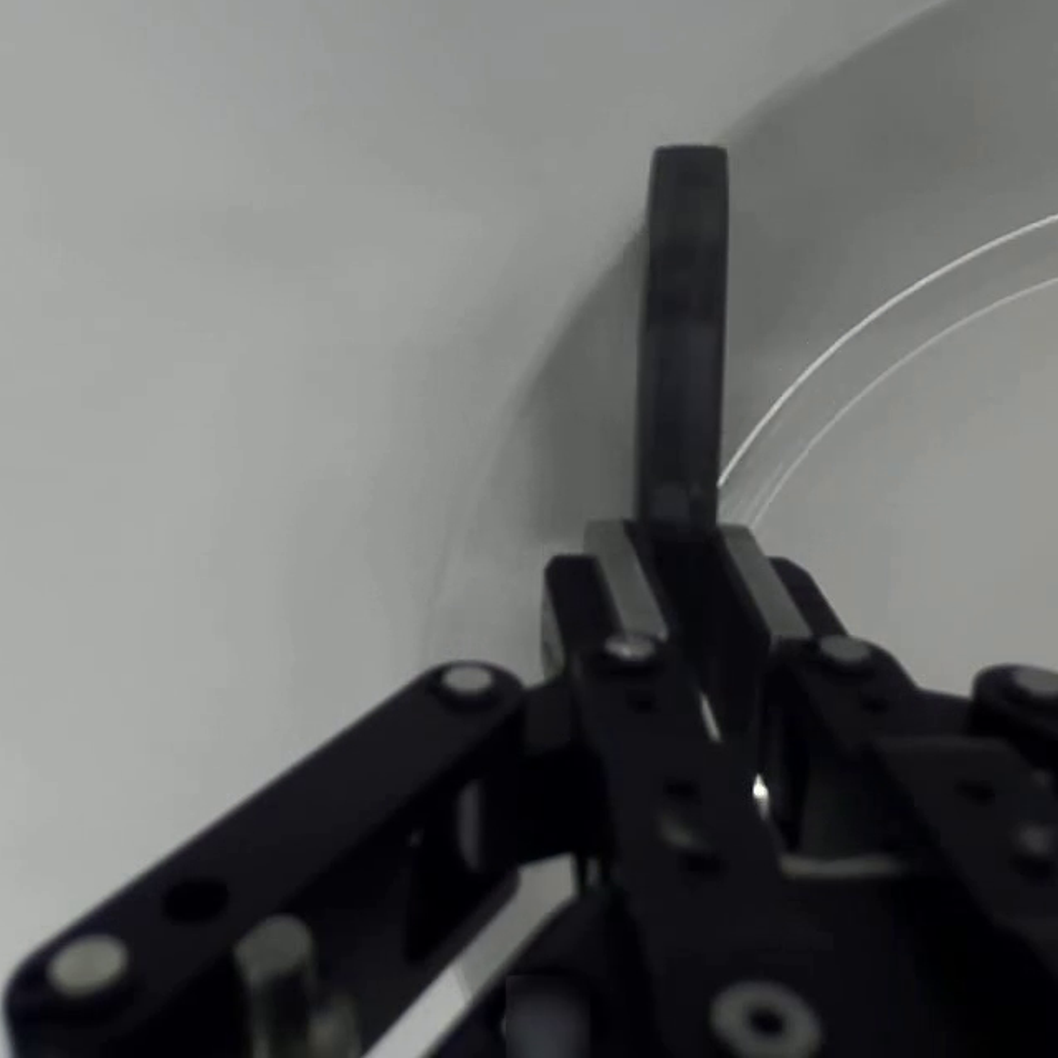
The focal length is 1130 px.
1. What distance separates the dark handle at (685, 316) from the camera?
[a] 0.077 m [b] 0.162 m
[b]
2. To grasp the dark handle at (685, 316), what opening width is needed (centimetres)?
1.2 cm.
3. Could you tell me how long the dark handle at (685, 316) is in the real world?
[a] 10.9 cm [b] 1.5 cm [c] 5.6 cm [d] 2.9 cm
[c]
